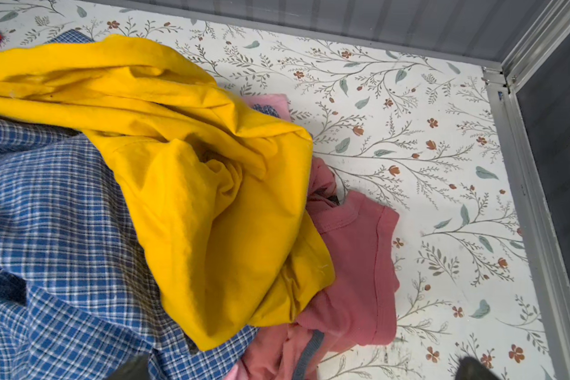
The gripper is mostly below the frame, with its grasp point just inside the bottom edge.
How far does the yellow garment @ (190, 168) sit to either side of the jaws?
That's 2.7 inches to the left.
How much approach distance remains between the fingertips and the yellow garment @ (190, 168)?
4.7 inches along the approach axis.
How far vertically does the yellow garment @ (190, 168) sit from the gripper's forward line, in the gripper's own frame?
That's 0.6 inches up, gripper frame.
